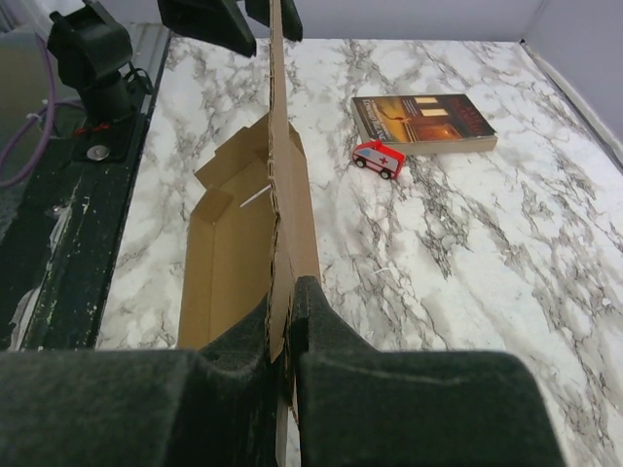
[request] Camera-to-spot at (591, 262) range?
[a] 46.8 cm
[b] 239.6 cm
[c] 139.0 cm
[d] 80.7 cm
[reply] a
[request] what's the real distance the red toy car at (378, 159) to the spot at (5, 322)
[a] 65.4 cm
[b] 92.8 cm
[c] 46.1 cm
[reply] c
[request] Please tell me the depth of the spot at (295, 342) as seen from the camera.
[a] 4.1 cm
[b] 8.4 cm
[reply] b
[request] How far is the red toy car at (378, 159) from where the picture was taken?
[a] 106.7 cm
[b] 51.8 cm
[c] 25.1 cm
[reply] b
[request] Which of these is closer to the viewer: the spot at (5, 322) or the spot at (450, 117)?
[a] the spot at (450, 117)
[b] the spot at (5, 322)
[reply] b
